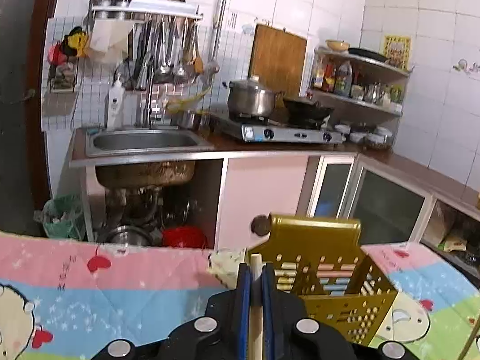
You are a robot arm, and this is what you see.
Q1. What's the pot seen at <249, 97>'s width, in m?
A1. Roughly 0.236 metres.

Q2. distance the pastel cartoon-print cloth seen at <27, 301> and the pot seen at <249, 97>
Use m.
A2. Roughly 1.236 metres.

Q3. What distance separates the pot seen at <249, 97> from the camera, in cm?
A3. Roughly 127.8 centimetres.

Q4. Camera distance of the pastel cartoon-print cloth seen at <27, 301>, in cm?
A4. Roughly 26.7 centimetres.

